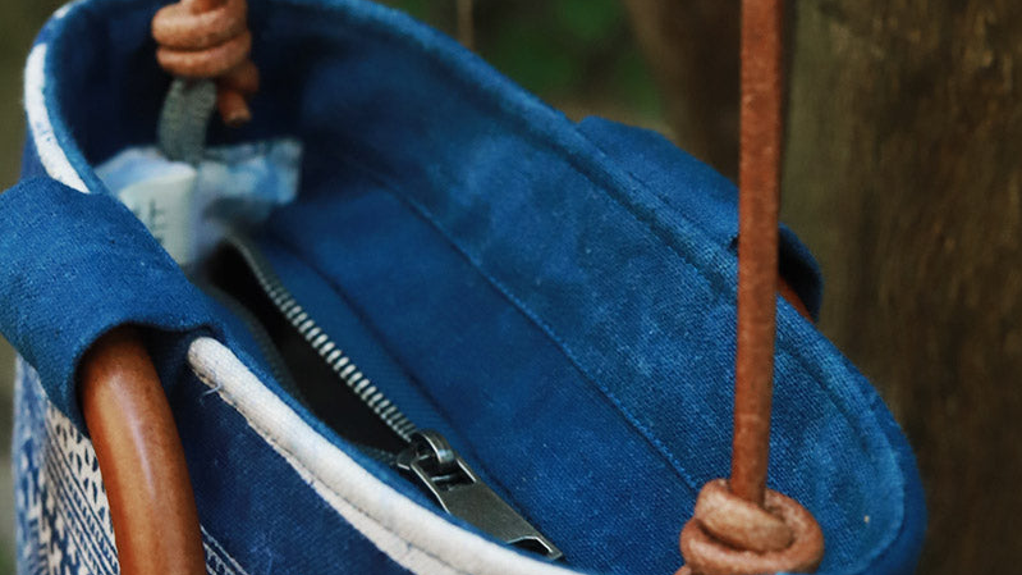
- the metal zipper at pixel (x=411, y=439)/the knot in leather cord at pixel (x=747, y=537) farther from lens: metal zipper
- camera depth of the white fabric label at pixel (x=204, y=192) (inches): 23.3
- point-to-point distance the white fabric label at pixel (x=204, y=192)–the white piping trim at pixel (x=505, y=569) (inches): 8.4
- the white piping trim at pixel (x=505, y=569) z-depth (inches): 16.0
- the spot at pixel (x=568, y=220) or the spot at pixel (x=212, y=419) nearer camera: spot at pixel (x=212, y=419)
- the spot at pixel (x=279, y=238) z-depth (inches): 23.6
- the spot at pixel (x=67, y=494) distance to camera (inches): 20.1
